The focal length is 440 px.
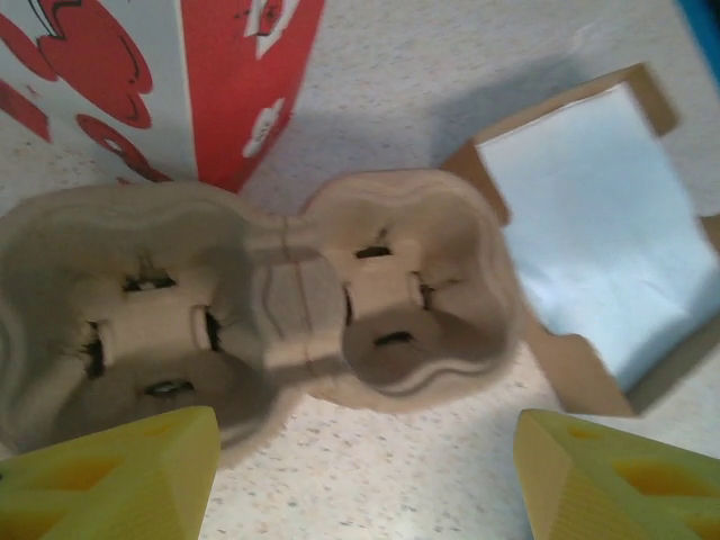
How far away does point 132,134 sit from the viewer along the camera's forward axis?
174 mm

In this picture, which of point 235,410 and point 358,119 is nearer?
point 235,410

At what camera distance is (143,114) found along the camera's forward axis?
6.10 inches

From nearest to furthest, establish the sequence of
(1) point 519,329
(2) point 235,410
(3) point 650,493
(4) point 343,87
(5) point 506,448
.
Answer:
(3) point 650,493
(2) point 235,410
(1) point 519,329
(5) point 506,448
(4) point 343,87

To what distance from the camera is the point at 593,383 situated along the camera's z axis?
281mm

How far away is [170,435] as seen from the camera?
7.5 centimetres

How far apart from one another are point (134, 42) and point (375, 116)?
0.227 m

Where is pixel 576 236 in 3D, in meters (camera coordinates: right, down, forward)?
(0.162, -0.024, 0.325)

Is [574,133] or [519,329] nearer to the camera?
[519,329]

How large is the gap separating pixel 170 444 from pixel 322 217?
12.8 cm

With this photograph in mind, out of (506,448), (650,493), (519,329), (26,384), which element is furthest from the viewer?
(506,448)

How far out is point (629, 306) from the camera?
0.324m

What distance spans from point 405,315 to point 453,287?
2.9 cm

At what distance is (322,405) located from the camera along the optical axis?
0.264m

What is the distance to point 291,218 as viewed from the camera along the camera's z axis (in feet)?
0.590

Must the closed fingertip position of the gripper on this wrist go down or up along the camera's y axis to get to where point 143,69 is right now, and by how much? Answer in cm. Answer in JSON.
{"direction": "up", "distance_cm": 9.5}

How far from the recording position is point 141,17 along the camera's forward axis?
0.111 meters

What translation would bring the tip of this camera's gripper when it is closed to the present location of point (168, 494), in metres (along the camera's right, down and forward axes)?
(-0.033, 0.003, -0.021)

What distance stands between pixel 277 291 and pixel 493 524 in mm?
225

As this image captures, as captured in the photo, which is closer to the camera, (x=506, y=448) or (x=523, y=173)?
(x=506, y=448)

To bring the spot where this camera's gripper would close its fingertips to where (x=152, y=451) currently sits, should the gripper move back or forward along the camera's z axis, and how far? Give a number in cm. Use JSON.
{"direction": "back", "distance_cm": 2.3}

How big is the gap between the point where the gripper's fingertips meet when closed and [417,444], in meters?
0.202

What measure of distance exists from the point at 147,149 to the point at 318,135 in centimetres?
15.1

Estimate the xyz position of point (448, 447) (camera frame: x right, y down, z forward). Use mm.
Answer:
(57, 115, 283)

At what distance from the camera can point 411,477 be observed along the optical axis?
0.886 feet

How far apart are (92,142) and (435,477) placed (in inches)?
10.54

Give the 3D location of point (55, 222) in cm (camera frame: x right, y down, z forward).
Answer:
(-10.5, -1.6, 15.0)
